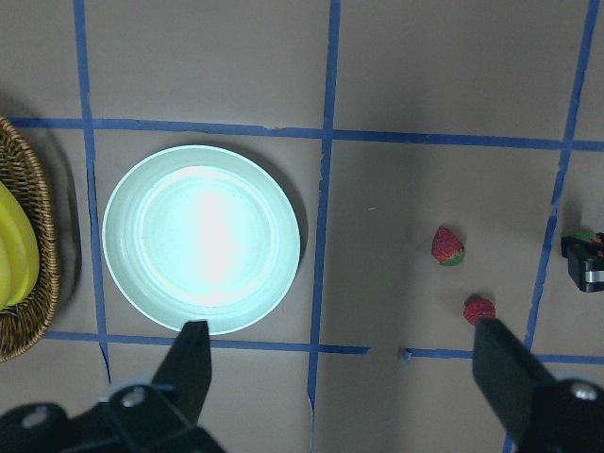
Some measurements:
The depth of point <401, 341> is 19.4 inches.
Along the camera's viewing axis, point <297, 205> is 17.9 inches out.
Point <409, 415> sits 20.4 inches from the camera.
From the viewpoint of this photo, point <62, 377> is 20.0 inches away.
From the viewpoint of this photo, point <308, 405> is 20.3 inches away.
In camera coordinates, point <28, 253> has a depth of 16.9 inches.
